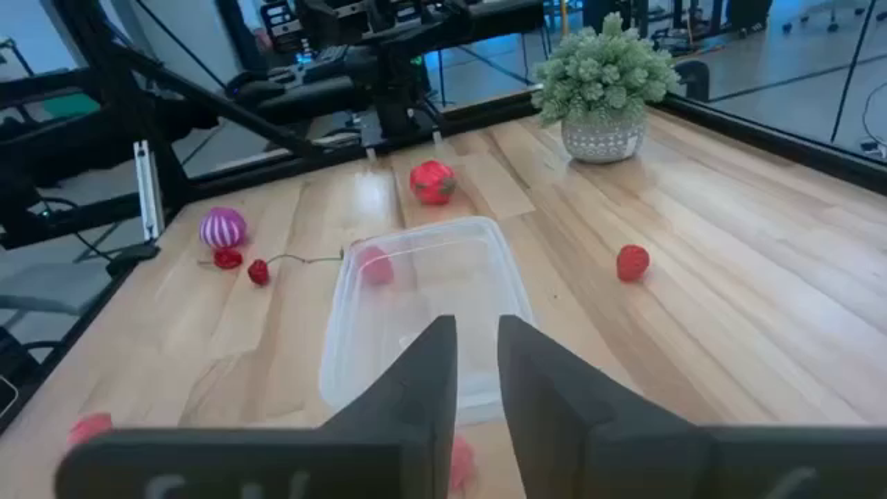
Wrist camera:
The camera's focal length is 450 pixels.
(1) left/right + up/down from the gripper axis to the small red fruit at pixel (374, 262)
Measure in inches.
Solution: 2.5 inches left, then 3.2 inches down
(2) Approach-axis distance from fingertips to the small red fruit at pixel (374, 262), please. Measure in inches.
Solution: 9.6 inches
